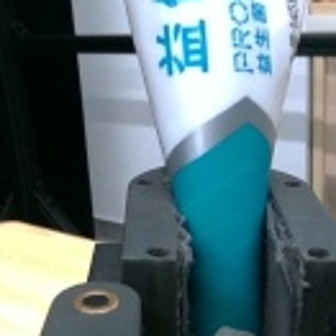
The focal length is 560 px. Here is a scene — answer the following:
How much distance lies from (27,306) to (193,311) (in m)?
0.38

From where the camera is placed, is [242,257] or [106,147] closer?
[242,257]

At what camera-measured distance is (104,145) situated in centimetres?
174.1

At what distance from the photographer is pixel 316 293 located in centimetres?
7.6

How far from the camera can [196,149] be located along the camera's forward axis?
0.09 meters

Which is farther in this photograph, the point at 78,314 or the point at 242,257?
the point at 242,257

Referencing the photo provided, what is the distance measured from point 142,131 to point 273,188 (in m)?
1.58

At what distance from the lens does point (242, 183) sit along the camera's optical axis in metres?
0.09

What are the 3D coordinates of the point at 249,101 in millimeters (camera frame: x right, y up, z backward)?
(13, 11, -90)

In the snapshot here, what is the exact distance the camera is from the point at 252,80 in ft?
0.29

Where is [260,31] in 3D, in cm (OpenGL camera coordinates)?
(1.5, 2.2, -9.0)

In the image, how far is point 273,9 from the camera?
0.09m

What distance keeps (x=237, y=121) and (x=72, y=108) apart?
1438 millimetres

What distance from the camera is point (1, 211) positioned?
1.57m

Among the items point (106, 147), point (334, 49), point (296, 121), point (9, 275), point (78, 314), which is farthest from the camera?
point (106, 147)

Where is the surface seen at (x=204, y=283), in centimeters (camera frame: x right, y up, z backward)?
(0.6, -1.9, -9.0)

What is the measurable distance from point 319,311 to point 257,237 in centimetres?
1.9

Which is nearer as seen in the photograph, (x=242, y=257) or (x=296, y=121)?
(x=242, y=257)

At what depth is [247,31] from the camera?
0.09m

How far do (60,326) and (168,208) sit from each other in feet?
0.10

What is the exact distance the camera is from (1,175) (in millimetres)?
1555

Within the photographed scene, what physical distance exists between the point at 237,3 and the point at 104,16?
1519 mm

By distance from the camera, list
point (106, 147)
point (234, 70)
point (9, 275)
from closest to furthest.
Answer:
point (234, 70), point (9, 275), point (106, 147)
